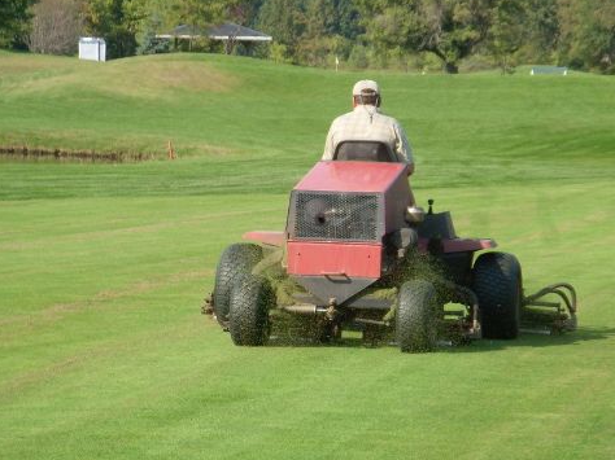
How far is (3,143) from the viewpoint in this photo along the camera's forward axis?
173 feet

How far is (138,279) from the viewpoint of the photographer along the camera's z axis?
16.9 meters

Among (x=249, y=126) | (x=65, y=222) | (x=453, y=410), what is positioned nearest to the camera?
(x=453, y=410)

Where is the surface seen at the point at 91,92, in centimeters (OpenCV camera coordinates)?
(-1008, -642, 7003)

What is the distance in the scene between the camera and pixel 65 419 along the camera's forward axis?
29.8 ft

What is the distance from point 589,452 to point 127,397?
10.3 ft

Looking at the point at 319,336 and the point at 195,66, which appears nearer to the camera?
the point at 319,336

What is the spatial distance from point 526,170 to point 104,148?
53.9ft

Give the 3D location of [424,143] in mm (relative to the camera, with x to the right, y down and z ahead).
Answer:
(4510, -3341, 57012)

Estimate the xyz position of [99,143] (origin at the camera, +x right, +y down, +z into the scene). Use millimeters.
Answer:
(-7314, -3055, 52698)

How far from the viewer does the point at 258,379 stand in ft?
34.7

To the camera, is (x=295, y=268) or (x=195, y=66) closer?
(x=295, y=268)

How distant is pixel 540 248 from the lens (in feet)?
68.1

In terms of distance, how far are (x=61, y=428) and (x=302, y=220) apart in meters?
3.65

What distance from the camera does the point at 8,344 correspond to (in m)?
12.1

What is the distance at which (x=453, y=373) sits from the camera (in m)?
11.0

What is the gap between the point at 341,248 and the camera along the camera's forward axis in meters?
11.8

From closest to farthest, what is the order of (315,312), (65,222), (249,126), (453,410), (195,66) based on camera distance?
(453,410)
(315,312)
(65,222)
(249,126)
(195,66)

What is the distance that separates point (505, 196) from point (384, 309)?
2009cm

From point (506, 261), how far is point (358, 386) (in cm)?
300

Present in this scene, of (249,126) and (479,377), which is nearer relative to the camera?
(479,377)

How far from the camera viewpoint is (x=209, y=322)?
1357 centimetres

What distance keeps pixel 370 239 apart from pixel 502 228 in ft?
40.5
